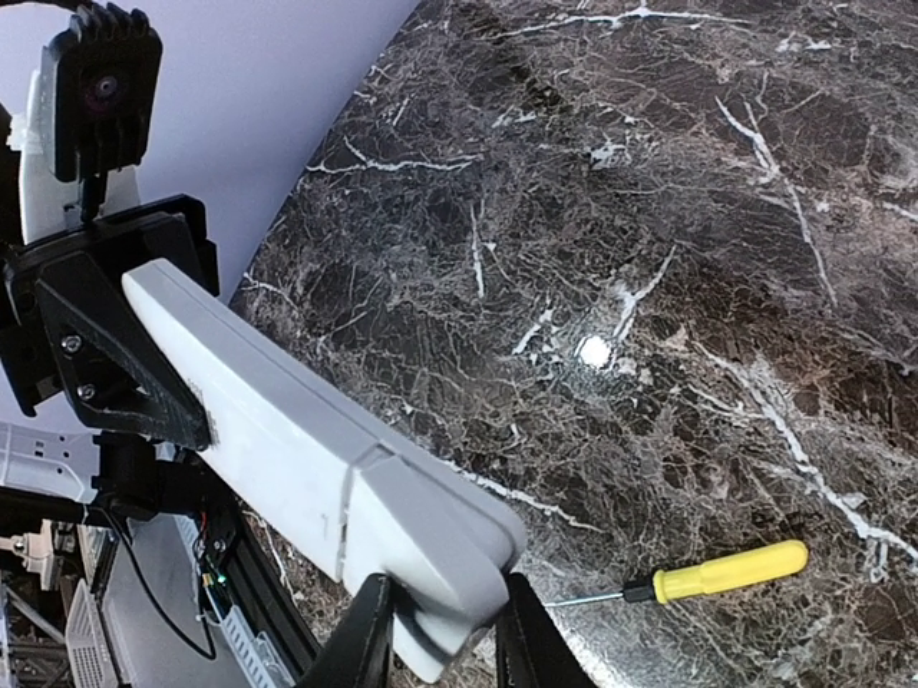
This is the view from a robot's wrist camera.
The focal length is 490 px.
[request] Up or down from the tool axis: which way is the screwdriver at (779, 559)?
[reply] Down.
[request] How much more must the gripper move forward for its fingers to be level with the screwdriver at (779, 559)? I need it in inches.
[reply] 2.4 in.
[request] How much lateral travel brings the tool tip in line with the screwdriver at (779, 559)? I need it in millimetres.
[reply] 163 mm to the right.
